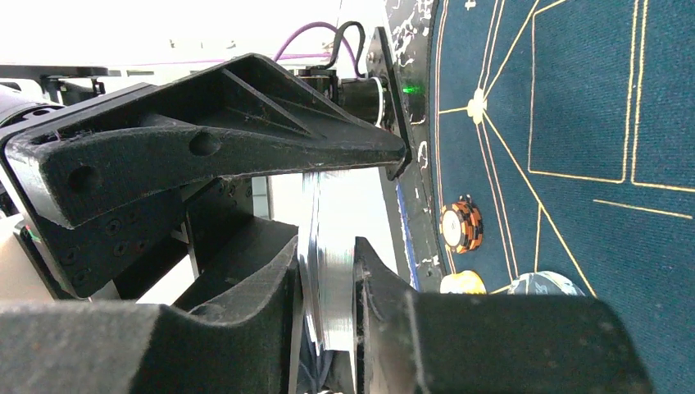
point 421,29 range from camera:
34.8 cm.
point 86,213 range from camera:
9.5 cm.
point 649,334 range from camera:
14.8 cm.
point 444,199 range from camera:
31.7 cm.
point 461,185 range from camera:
28.9 cm.
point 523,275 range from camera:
21.4 cm.
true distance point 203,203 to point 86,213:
6.8 cm.
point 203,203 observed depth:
16.2 cm.
